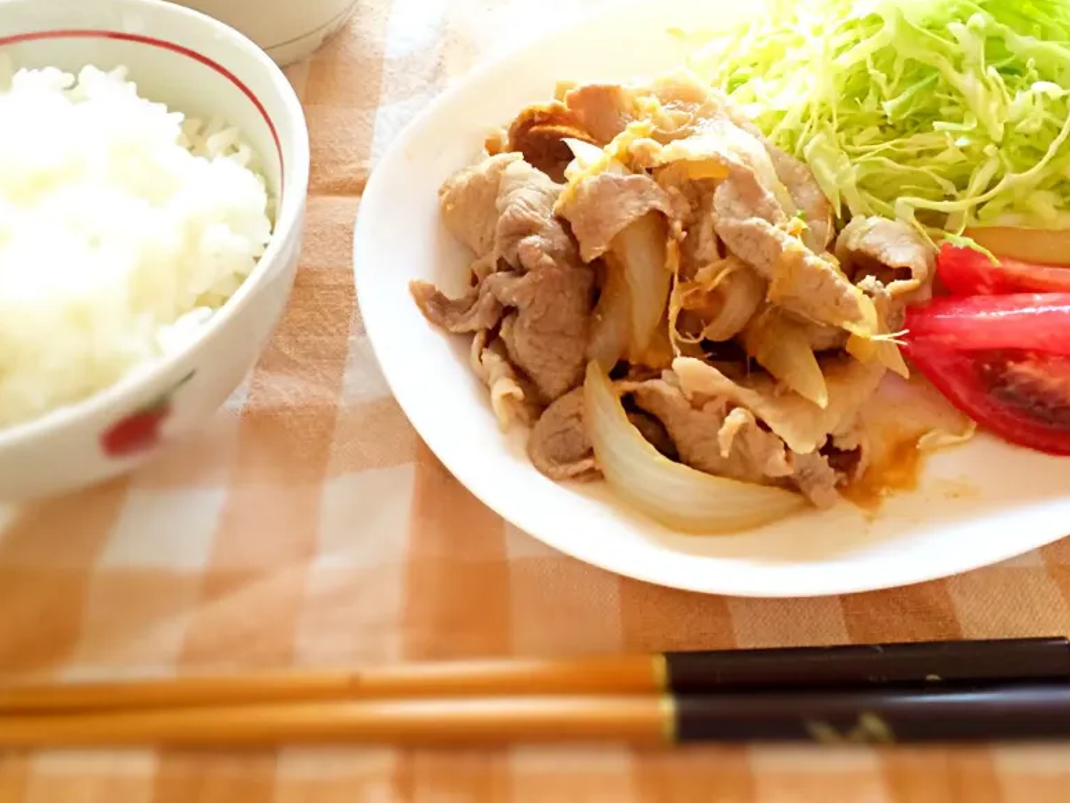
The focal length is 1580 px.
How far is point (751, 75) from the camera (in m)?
0.40
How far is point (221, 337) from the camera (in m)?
0.29
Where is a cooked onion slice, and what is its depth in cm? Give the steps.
Pixel: (672, 478)
Edges: (586, 423), (758, 525)
Size in pixels = √((758 - 586)² + (525 - 423)²) = 200 px
True size ≈ 4.0 cm
Depth = focal length × true size / size in pixels = 1580 × 4.0 / 200 = 31.6 cm
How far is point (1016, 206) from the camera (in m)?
0.36
